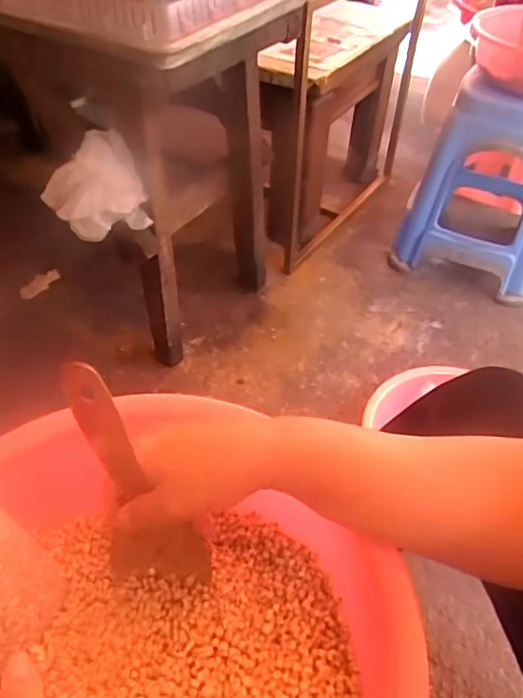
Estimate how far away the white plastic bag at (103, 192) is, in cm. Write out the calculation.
Edges: (94, 129), (133, 230)
Actual span: about 16.4 cm
Span in the image = sqrt((133 - 94)^2 + (230 - 129)^2) = 108 px
Focal length: about 540 px
Depth = focal length * actual span / span in the image = 540 * 16.4 / 108 = 82.0 cm
